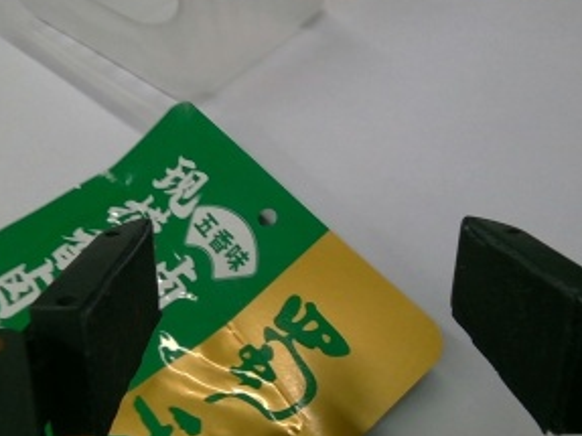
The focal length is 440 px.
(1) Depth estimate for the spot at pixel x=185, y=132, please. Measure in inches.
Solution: 8.1 inches
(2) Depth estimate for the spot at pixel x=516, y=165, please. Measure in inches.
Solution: 8.0 inches
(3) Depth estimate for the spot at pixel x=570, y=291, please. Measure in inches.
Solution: 2.7 inches
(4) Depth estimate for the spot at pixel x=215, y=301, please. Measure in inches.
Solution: 6.5 inches
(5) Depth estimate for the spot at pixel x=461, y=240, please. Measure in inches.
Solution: 3.8 inches
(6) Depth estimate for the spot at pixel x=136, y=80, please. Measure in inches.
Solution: 10.7 inches
